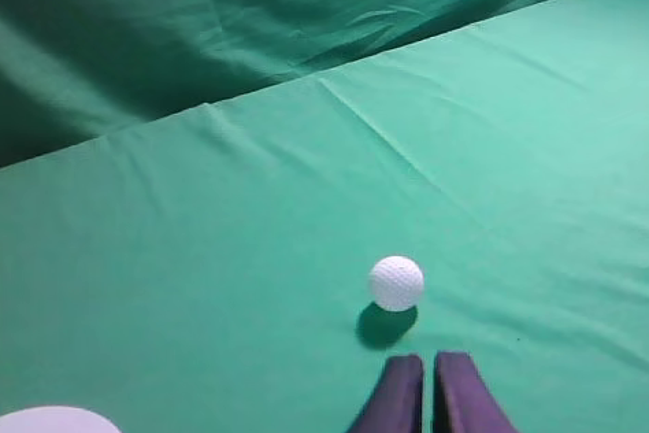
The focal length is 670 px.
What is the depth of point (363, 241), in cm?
55.5
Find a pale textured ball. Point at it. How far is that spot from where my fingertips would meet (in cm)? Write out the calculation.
Where the fingertips would meet: pixel (431, 405), depth ≈ 12.0 cm
Pale textured ball: pixel (396, 277), depth ≈ 46.4 cm
Forward = object depth − fingertip depth = 46.4 − 12.0 = 34.4 cm
Right of the fingertips ≈ -1.8 cm
Down from the fingertips ≈ 0.2 cm
Distance = √(forward² + right² + down²) = √(34.4² + (-1.8)² + 0.2²) = 34.4 cm
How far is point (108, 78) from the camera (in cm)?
71.6
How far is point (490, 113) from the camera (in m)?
0.710
